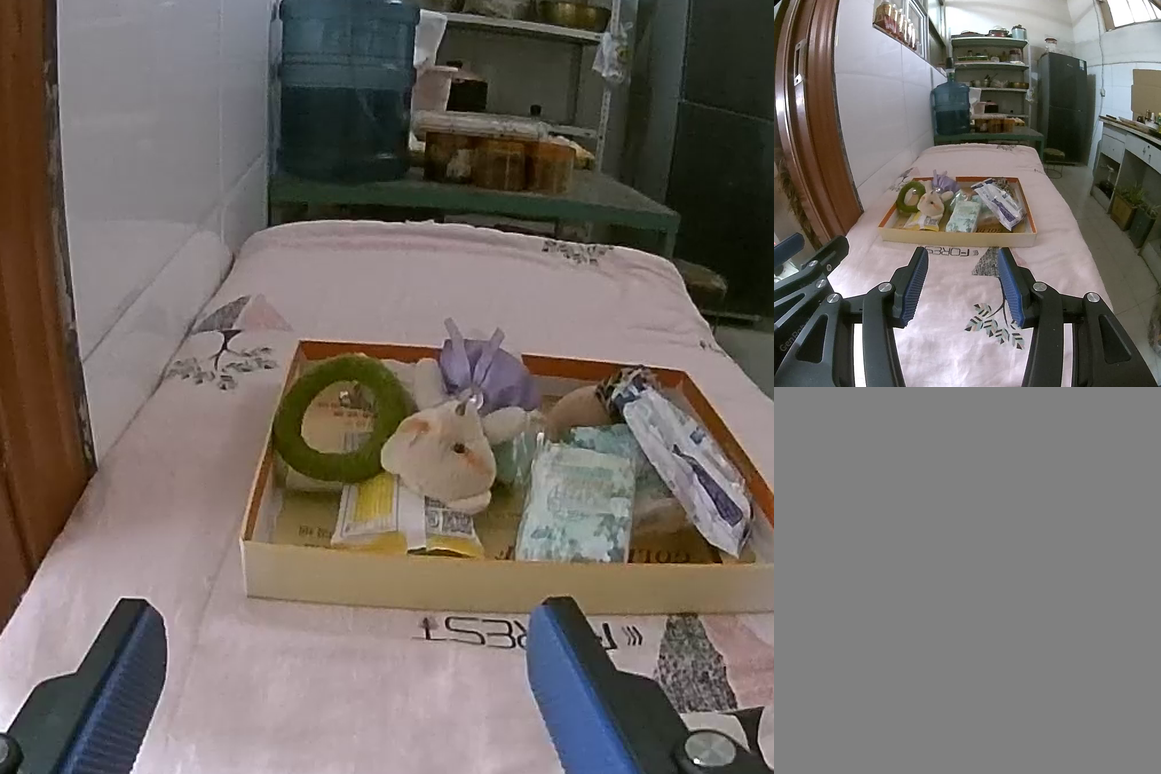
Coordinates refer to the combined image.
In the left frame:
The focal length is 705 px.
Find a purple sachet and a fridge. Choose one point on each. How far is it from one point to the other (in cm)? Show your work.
Purple sachet: at (479, 369), depth ≈ 37.2 cm
Fridge: at (736, 86), depth ≈ 187.6 cm
Difference across the image ≈ 163.7 cm
Depth difference = 187.6 − 37.2 = 150.4 cm
Total distance = √(difference across the image² + depth difference²) = √(163.7² + 150.4²) = 222.3 cm
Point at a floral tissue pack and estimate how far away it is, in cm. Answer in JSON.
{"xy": [576, 503], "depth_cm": 33.5}
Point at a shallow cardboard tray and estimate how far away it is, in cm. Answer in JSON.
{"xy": [519, 586], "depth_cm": 31.6}
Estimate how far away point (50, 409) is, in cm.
34.7
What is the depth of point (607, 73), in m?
2.00
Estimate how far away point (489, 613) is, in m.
0.32
